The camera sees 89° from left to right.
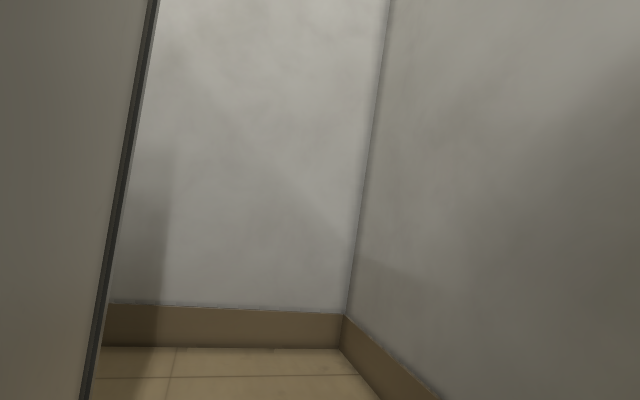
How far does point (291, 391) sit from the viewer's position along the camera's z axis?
0.685 m

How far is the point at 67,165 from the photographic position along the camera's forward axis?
0.298 meters

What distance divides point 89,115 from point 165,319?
615 millimetres

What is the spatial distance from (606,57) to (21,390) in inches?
27.18

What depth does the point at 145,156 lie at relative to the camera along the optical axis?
785 millimetres

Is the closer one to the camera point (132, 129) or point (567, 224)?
point (567, 224)

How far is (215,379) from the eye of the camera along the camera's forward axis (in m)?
0.687

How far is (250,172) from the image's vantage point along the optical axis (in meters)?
0.863

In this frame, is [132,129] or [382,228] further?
[382,228]

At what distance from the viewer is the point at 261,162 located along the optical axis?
2.860ft

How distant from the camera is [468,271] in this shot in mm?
539

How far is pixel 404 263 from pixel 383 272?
0.293ft

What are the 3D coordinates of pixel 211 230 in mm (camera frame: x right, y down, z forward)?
(-276, 78, 834)

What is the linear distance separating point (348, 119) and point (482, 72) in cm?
42.4

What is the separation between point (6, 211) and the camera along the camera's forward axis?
0.219 meters

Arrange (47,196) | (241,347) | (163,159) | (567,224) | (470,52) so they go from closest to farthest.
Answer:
(47,196), (567,224), (470,52), (163,159), (241,347)

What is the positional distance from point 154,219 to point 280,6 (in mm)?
647

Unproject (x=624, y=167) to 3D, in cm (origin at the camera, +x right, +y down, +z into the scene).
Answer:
(33.0, -3.5, 35.5)

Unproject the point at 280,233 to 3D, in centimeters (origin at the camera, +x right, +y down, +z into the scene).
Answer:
(-10.7, 9.1, 89.0)

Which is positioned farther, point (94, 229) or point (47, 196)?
point (94, 229)

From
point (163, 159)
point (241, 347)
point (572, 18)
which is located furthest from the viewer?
point (241, 347)

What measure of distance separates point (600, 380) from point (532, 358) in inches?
3.02

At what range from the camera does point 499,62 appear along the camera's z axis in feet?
1.787
